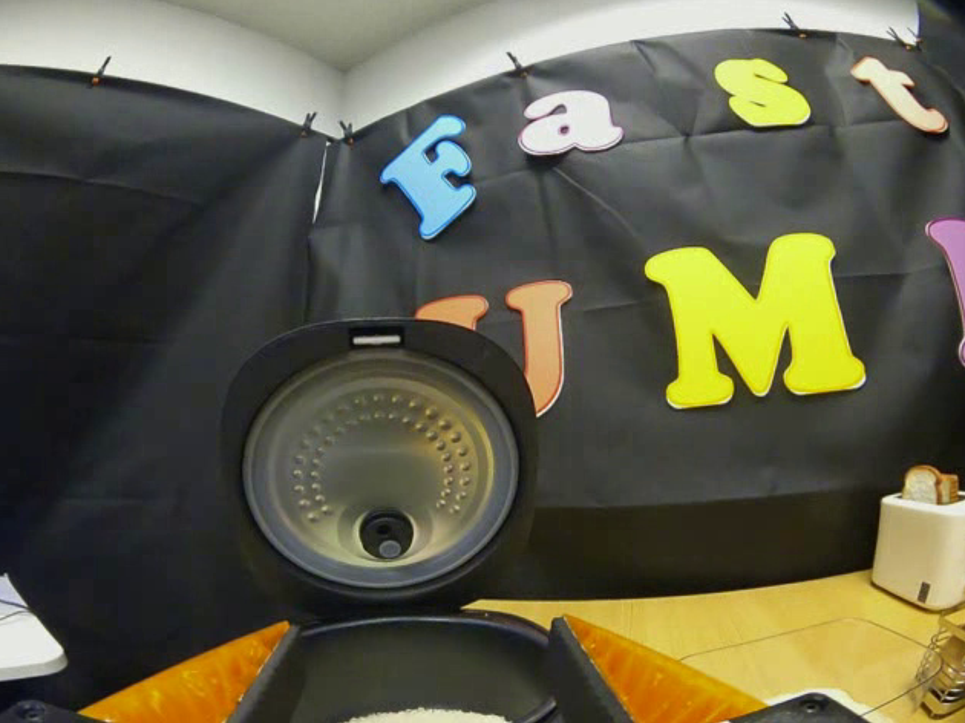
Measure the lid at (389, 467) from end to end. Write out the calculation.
Actual span ≈ 20.2 cm
Edge pixels: (226, 473), (534, 462)
Span in the image = √((534 - 226)² + (473 - 462)²) = 308 px
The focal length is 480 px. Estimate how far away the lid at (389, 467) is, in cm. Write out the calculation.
Depth = focal length × actual span / span in the image = 480 × 20.2 / 308 = 31.5 cm
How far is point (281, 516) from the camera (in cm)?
31.1
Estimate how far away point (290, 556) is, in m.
0.313
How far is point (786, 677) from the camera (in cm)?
33.0
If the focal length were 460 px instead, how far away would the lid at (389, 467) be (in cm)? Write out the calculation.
Depth = focal length × actual span / span in the image = 460 × 20.2 / 308 = 30.2 cm
